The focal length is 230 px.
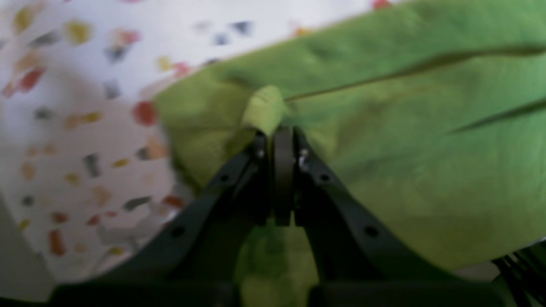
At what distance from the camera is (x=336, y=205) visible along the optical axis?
0.071 m

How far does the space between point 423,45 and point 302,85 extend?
0.061 meters

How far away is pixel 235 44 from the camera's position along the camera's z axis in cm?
11.9

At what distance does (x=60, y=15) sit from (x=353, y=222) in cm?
16.6

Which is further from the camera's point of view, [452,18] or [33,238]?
[33,238]

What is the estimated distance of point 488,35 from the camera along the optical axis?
0.115 metres

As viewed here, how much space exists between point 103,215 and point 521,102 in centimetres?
25.6

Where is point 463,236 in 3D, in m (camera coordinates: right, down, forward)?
(0.116, 0.051, 0.144)

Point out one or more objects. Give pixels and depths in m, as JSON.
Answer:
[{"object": "t-shirt", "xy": [426, 149], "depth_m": 0.128}]

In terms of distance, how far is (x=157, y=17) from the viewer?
114 mm

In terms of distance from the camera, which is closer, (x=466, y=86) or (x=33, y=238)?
(x=466, y=86)

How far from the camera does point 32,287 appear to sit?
18.7 centimetres

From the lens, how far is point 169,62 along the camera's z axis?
122mm

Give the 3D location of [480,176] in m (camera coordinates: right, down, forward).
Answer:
(0.118, 0.012, 0.133)

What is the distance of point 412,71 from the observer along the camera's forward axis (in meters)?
0.119

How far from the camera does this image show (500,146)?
12.8cm

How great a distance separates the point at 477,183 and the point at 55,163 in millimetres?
255
